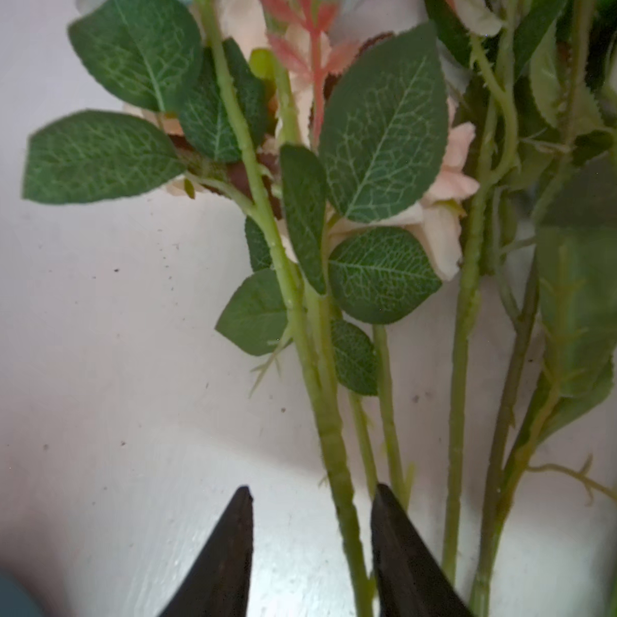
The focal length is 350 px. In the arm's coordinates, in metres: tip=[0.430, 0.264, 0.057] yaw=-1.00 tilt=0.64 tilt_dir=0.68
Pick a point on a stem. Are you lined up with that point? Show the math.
Stem: at (393, 451)
Spot straight below the gripper: (321, 463)
Gap right in the image ≈ 0.028 m
Gap up in the image ≈ 0.005 m
Image right, in the arm's axes = (cos(yaw), sin(yaw)) = (cos(-1.00), sin(-1.00)) = (0.540, -0.841)
Image up, in the arm's axes = (-sin(yaw), cos(yaw)) = (0.841, 0.540)
Move = gap right · image right + gap up · image up = 0.028 · (0.540, -0.841) + 0.005 · (0.841, 0.540) = (0.019, -0.021) m
New position = tip + move = (0.430, 0.264) + (0.019, -0.021) = (0.449, 0.243) m
Distance to move = √(0.019² + (-0.021)²) = 0.028 m
Lined up (within 0.02 m)? 0.028 ≥ 0.02, so no
